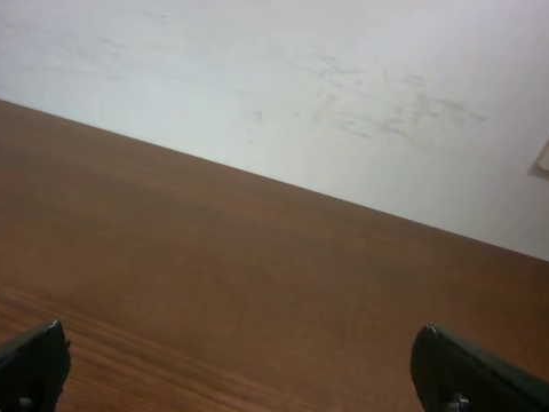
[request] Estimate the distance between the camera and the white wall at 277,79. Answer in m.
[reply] About 0.576 m.
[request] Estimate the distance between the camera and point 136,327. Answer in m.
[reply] About 0.299 m.
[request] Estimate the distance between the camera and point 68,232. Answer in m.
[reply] About 0.374 m.
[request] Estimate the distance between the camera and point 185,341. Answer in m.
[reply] About 0.301 m.
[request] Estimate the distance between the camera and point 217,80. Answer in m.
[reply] About 0.583 m.
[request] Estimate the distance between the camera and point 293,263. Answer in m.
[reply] About 0.441 m.
